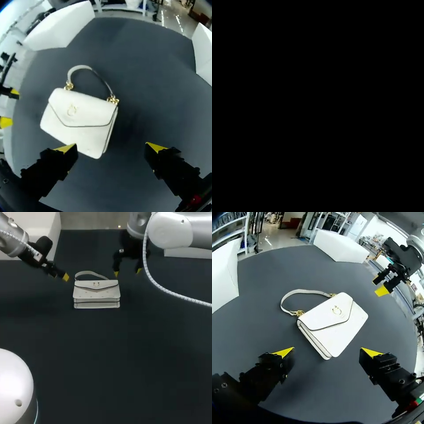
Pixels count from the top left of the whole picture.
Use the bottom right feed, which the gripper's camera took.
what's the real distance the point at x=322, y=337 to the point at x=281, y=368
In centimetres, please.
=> 14.6 centimetres
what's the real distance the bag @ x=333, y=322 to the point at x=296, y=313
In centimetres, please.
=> 11.6 centimetres
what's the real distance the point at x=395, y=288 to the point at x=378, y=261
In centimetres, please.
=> 60.1 centimetres
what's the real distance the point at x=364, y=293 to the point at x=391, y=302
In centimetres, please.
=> 33.8 centimetres
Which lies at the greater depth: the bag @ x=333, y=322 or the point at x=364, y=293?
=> I'd go with the point at x=364, y=293.
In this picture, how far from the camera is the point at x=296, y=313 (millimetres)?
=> 281 millimetres from the camera.
